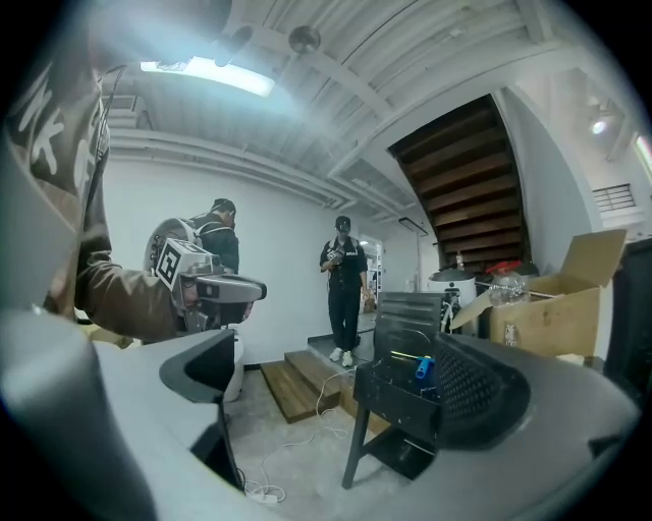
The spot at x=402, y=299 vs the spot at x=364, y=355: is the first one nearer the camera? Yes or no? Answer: yes
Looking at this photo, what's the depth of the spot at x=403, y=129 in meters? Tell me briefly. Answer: About 1.16 m.
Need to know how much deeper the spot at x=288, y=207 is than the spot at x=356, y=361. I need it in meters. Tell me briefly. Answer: 0.58 m behind.
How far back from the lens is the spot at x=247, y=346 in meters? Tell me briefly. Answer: It's roughly 1.63 m from the lens.
